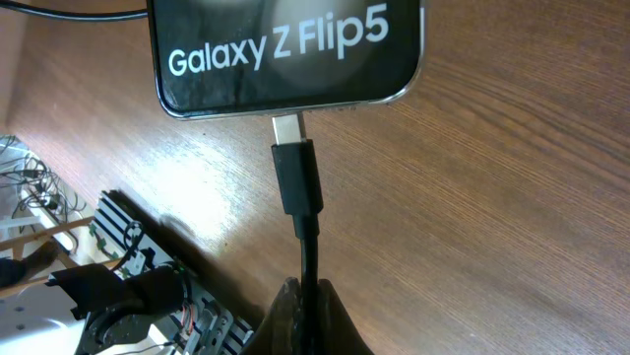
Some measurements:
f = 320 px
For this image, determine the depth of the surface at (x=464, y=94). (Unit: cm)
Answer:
29.7 cm
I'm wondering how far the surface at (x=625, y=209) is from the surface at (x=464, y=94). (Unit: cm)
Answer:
15.5 cm
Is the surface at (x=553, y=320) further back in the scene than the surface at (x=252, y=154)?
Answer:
no
